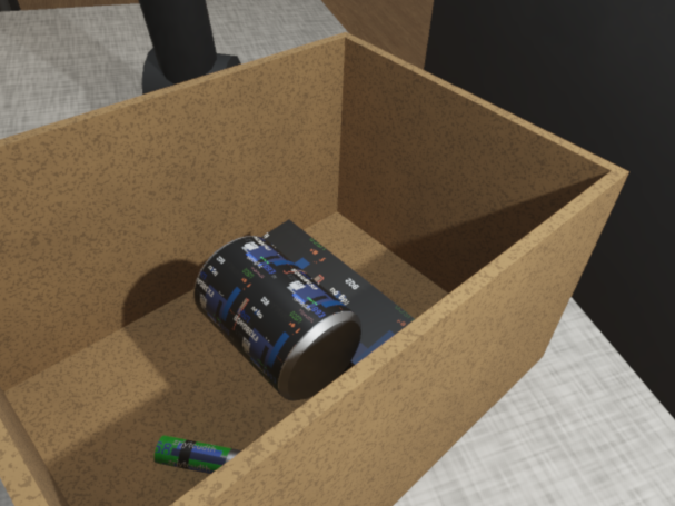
In this image, the depth of the can at <277, 317> is roughly 14.6 inches.
In this image, the depth of the spot at <453, 151> is roughly 19.8 inches.
In this image, the depth of the battery at <191, 454> is roughly 17.4 inches.
